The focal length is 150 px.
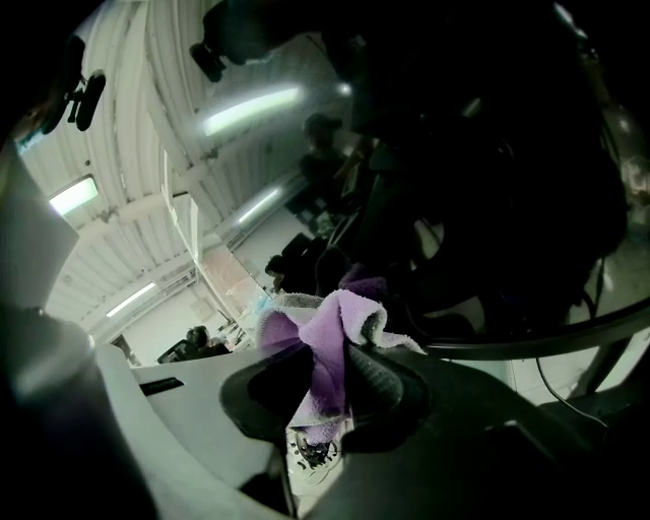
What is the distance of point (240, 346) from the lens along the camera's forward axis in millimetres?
1818

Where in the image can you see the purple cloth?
(330, 330)
